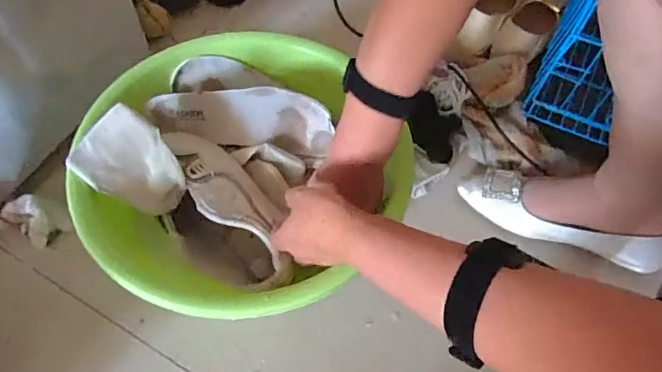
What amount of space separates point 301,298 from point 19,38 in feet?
1.39

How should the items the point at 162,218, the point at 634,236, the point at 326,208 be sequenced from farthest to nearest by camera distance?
the point at 634,236 > the point at 162,218 > the point at 326,208

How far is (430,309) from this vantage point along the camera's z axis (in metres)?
0.31

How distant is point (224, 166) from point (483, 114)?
1.250 ft

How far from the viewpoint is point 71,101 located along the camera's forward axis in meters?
0.61

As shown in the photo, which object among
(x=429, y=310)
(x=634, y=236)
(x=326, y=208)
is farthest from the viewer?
(x=634, y=236)

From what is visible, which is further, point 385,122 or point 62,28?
point 62,28

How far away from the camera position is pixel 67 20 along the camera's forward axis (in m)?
0.58

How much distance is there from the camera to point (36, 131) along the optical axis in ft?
1.89

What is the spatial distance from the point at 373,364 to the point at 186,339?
211 millimetres

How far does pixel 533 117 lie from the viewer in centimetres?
68.5

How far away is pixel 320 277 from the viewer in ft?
1.44

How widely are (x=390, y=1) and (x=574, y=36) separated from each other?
1.109ft

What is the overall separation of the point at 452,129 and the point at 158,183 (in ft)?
1.37

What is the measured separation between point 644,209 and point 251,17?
65.5cm

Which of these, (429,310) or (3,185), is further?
(3,185)

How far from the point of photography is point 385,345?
1.815ft

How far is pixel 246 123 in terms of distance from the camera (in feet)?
1.90

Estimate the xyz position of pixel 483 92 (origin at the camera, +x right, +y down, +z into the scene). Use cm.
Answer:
(22.8, -14.0, 71.2)

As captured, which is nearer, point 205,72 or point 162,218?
point 162,218

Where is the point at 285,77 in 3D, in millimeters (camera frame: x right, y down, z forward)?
(-61, -144, 626)

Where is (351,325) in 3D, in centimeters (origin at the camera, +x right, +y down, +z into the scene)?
(2.4, 16.2, 56.9)

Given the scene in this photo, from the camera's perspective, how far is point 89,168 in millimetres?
472
